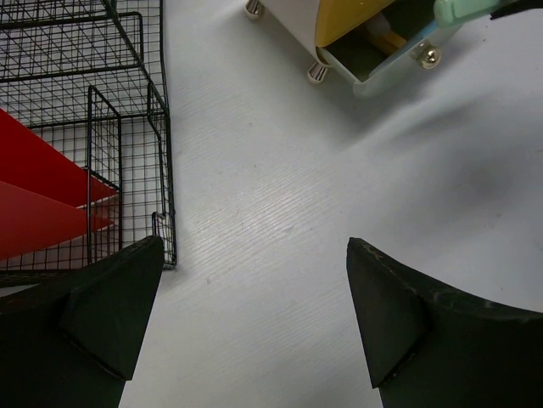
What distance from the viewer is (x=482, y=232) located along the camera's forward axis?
36.6 centimetres

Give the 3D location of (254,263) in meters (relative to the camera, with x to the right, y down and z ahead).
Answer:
(-0.012, 0.061, 0.358)

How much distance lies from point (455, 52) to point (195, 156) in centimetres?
35.9

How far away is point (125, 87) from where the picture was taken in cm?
40.8

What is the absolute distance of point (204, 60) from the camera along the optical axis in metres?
0.422

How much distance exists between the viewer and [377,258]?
112 mm

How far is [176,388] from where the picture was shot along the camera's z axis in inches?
12.87

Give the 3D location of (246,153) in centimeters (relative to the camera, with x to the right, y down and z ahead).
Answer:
(-2.2, -6.3, 39.0)

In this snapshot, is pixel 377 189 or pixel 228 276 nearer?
pixel 228 276

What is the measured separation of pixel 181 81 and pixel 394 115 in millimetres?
267

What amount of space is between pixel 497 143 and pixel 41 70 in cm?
57.0

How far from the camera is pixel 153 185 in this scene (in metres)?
0.378

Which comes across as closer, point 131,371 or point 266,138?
point 131,371

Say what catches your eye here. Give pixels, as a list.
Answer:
- black wire tray (94,102)

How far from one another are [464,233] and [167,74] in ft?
1.308

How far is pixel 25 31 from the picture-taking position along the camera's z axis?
43.1 cm

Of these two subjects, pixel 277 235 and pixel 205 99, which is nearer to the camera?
pixel 277 235

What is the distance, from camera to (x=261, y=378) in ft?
1.080
